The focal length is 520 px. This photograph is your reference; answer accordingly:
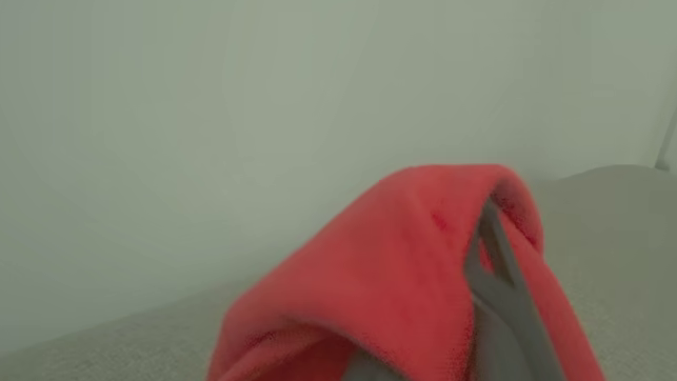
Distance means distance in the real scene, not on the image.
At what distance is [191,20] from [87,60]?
0.077m

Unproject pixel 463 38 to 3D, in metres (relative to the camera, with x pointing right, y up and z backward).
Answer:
(0.138, 0.173, -0.566)

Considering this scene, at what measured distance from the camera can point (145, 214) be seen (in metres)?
0.485

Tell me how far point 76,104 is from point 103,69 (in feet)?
0.103

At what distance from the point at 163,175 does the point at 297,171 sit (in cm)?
12.2

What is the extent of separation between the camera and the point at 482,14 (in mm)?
563

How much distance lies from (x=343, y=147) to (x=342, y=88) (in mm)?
63

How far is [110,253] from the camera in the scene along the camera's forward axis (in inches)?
19.00

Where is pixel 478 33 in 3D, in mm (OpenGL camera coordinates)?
(157, 182, -573)

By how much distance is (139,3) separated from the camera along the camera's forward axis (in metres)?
0.400

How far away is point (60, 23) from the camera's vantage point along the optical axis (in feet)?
1.245

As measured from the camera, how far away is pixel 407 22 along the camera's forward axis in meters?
0.526

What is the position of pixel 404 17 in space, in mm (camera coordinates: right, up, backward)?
(65, 177, -521)

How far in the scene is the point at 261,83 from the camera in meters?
0.483

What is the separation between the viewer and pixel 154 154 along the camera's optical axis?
463mm

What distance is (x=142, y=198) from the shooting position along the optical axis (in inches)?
18.79

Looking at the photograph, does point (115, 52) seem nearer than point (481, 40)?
Yes

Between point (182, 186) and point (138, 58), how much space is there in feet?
0.394

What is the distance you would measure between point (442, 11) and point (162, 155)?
1.004 ft
